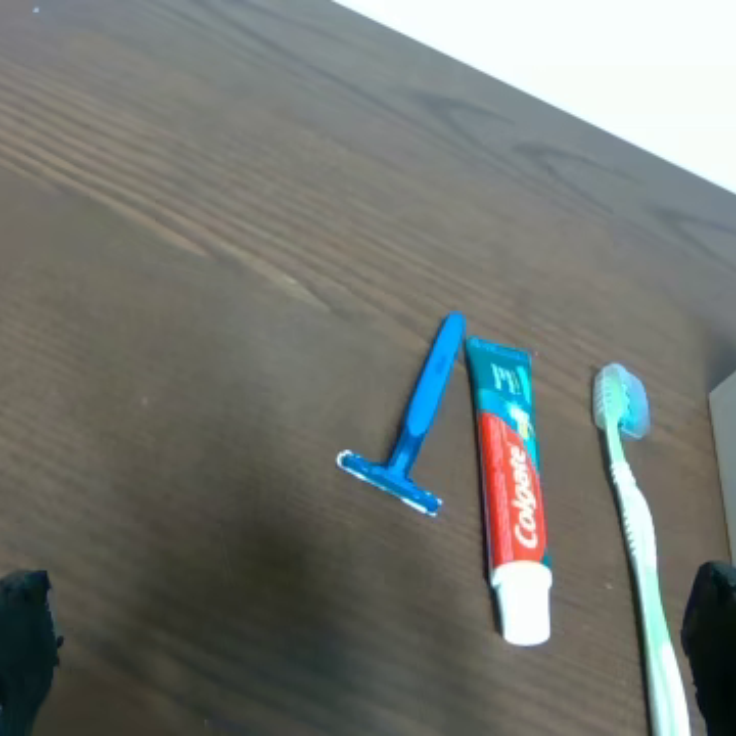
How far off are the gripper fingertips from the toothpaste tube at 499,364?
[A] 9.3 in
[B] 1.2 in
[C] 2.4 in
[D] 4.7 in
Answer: [A]
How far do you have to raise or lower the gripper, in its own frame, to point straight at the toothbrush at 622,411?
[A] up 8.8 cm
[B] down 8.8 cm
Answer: [B]
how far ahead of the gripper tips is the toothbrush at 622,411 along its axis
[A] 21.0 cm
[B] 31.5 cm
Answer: [A]
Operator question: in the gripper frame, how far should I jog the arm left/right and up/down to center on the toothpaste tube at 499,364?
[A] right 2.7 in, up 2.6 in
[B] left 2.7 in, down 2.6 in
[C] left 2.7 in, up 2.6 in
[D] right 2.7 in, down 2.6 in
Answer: [D]
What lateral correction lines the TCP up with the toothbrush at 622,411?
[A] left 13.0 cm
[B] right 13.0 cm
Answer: [B]
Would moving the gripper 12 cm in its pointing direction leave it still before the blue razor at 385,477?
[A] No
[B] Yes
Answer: [B]
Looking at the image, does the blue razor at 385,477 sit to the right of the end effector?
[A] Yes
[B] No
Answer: [A]
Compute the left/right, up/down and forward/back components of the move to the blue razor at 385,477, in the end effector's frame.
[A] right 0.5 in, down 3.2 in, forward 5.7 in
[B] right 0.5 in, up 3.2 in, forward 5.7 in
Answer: [A]
